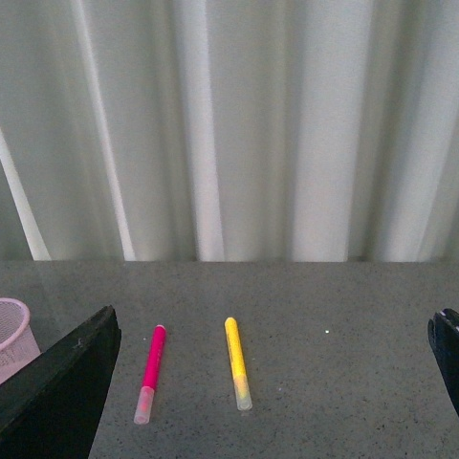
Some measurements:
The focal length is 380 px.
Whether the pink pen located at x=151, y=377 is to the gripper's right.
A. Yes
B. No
B
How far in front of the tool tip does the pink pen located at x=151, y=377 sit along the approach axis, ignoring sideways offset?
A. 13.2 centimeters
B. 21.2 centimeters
B
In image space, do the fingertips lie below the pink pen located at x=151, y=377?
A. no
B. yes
A
